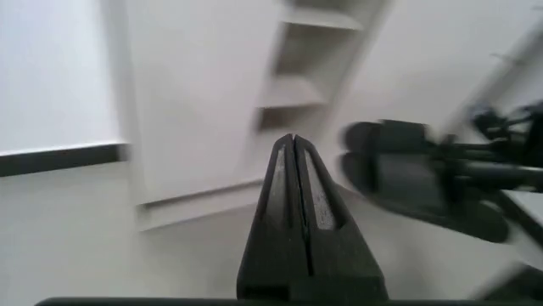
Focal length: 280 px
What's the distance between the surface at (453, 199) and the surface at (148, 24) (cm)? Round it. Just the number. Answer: 38
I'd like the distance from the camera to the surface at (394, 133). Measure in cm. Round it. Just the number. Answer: 30
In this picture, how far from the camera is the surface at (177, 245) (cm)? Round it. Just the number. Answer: 71
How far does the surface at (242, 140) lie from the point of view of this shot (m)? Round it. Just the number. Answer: 0.54
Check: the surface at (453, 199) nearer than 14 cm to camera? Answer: No
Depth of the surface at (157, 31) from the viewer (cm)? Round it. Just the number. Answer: 34
